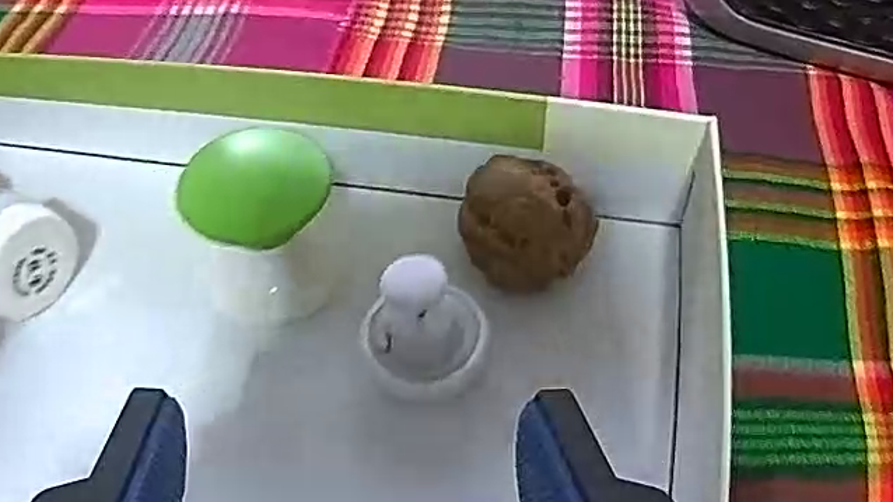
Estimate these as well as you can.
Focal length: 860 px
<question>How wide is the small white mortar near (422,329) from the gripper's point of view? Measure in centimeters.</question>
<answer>Approximately 2.5 cm.</answer>
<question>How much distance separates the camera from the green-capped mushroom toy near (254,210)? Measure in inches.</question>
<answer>Approximately 6.9 in.</answer>
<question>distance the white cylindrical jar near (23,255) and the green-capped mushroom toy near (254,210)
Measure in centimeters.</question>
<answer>Approximately 5.8 cm.</answer>
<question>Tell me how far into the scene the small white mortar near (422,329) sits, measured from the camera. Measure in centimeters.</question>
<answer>Approximately 16.5 cm.</answer>
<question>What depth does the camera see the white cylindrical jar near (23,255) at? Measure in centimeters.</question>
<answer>Approximately 18.9 cm.</answer>
